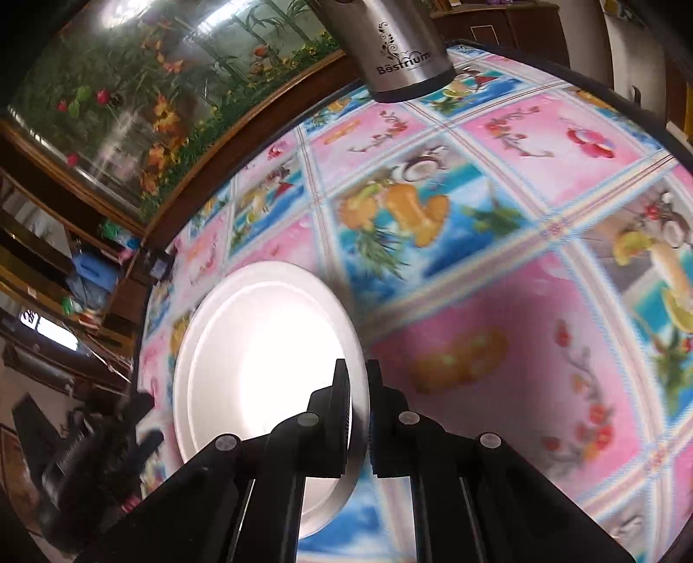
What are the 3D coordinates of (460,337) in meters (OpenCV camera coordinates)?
(0.056, 0.021, 0.131)

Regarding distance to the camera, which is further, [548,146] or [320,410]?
[548,146]

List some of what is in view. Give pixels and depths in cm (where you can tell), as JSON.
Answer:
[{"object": "desk", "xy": [498, 347], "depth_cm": 11.8}, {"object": "steel flask", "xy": [399, 48]}]

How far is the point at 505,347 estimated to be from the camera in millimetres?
116

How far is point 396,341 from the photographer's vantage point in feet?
0.487

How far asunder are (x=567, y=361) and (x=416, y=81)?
315 millimetres

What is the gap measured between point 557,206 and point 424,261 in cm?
9.8

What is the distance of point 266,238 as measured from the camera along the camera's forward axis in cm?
26.5

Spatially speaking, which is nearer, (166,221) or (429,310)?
(429,310)

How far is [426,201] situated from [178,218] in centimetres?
131.8

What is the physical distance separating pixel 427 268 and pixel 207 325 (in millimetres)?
162

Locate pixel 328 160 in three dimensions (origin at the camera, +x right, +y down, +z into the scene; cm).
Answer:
(-2.8, -15.4, 27.1)

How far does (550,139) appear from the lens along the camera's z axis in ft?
0.460

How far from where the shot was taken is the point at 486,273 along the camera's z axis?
0.136 metres

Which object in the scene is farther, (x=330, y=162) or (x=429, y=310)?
(x=330, y=162)

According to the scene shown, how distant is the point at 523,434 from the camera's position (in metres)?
0.094

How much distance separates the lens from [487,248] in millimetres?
141

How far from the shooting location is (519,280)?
12.4 cm
